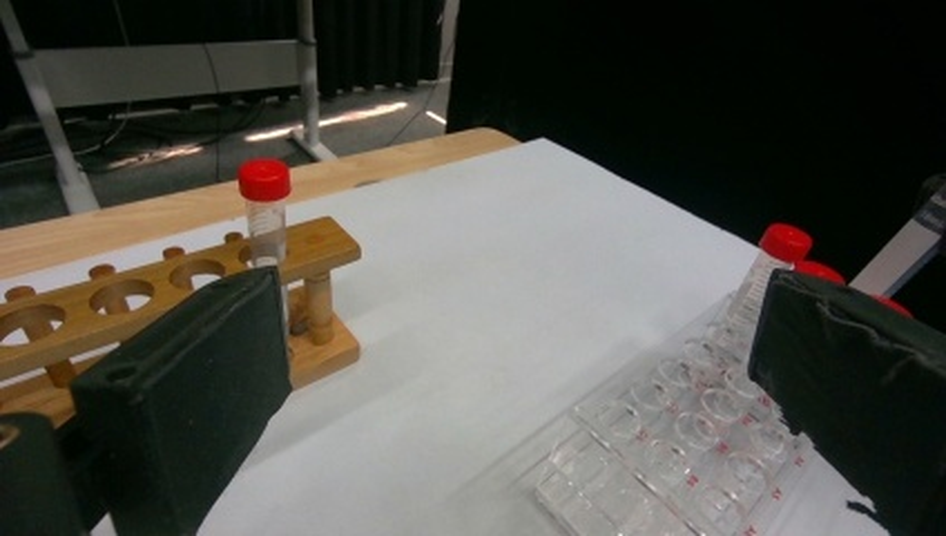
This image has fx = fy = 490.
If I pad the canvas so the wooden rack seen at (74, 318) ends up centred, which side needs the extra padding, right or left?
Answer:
left
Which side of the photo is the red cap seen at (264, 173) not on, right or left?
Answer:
right
